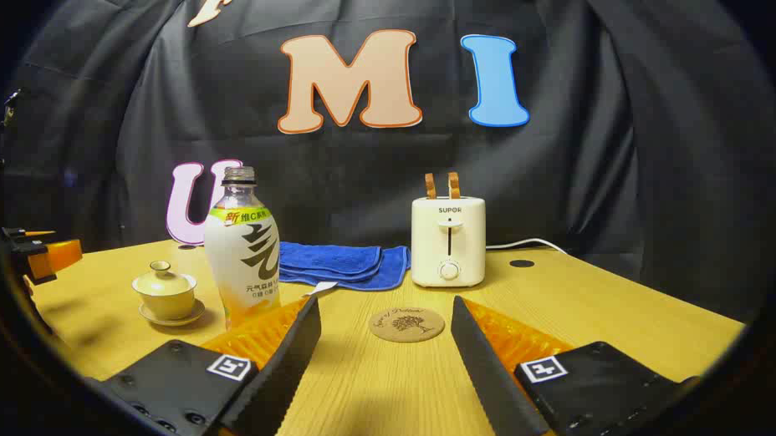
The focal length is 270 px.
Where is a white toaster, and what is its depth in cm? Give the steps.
Location: (446, 219)
Endpoints: (411, 241), (484, 241)
Size in the image = 484 - 411 = 73 px
Physical size: about 12.9 cm
Distance = focal length * physical size / size in the image = 270 * 12.9 / 73 = 47.7 cm
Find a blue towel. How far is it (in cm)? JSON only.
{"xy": [394, 256], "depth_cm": 61.5}
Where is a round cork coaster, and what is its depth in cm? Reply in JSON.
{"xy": [405, 325], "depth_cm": 31.1}
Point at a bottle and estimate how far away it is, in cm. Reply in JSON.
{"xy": [242, 233], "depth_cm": 18.4}
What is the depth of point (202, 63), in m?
0.714
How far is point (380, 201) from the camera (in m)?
0.736
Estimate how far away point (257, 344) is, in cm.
8.4
